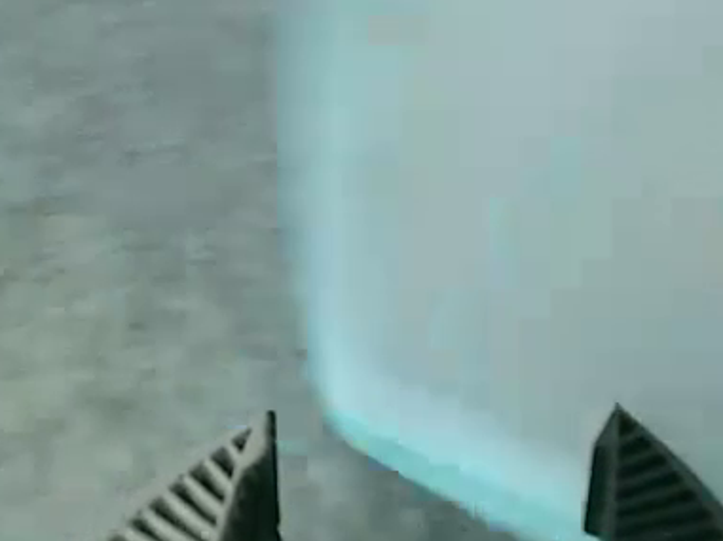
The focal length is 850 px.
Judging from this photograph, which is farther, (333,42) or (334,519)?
(333,42)

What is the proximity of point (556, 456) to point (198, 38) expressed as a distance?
242 millimetres

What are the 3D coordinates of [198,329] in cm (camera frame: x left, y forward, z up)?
(5.0, 26.1, -1.8)

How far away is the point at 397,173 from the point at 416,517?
0.124 metres

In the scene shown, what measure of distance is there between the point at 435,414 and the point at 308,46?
18.2cm

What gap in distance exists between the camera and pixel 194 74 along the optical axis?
0.347 m

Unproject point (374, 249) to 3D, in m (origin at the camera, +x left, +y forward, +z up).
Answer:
(-0.004, 0.270, 0.007)

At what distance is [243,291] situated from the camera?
26.7 cm

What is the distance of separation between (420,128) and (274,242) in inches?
2.75

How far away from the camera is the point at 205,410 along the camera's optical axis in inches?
9.48

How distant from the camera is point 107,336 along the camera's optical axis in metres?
0.264

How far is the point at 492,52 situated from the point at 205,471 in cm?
25.4

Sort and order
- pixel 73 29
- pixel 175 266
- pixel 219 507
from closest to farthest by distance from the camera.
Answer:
pixel 219 507
pixel 175 266
pixel 73 29

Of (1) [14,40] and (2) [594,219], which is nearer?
(2) [594,219]

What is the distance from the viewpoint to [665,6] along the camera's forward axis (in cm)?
32.6

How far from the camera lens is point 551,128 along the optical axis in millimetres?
296

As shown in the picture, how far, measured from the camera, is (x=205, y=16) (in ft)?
1.226

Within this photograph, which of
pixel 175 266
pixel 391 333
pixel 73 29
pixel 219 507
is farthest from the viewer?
pixel 73 29

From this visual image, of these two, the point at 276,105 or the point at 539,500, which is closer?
the point at 539,500

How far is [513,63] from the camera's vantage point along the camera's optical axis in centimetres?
32.2

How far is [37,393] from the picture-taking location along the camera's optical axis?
0.254 meters

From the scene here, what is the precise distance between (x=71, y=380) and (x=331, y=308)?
0.080 metres

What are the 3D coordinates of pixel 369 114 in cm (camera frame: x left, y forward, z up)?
(-0.3, 31.5, 5.7)
